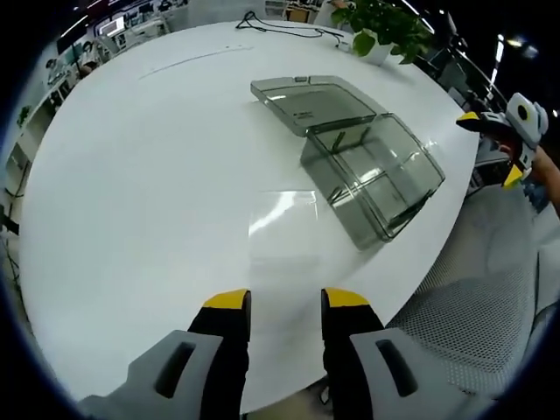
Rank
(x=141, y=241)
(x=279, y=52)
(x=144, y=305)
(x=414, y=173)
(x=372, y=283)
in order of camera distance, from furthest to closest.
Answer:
1. (x=279, y=52)
2. (x=414, y=173)
3. (x=372, y=283)
4. (x=141, y=241)
5. (x=144, y=305)

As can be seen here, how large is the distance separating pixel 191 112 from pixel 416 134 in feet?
1.31

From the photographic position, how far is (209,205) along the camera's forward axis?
0.15 meters

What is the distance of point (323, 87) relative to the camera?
0.760 feet

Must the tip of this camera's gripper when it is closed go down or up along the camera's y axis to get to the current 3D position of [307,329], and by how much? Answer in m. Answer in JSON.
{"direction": "down", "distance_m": 0.039}

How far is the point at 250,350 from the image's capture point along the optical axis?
0.365 ft

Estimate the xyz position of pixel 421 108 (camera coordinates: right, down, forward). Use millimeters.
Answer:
(401, -293, 367)

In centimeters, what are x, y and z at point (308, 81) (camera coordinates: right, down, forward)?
(3.6, -18.9, 22.5)

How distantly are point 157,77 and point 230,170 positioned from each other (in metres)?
0.31

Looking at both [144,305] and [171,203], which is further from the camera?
[171,203]

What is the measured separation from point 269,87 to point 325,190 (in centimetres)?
15.3

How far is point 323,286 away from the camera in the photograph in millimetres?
143

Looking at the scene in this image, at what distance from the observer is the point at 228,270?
135mm

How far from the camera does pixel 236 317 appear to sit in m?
0.08

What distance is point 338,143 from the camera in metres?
0.19

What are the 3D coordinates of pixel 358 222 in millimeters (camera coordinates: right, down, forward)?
(63, 12, 148)

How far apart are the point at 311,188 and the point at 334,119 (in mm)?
90

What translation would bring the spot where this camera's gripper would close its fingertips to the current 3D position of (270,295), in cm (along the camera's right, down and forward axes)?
(-1.4, 0.9, 1.8)

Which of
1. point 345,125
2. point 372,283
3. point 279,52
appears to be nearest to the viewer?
point 372,283

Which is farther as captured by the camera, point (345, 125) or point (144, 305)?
point (345, 125)

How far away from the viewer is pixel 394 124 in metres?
0.20

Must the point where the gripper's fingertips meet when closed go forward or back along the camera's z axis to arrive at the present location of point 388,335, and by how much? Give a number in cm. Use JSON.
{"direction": "back", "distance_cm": 6.2}

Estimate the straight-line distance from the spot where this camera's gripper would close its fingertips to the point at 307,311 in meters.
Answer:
0.03

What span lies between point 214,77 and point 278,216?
272 mm

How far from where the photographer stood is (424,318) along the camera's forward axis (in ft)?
0.41

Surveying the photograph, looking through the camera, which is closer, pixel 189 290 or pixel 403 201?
pixel 189 290

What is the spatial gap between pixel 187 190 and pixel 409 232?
0.24 meters
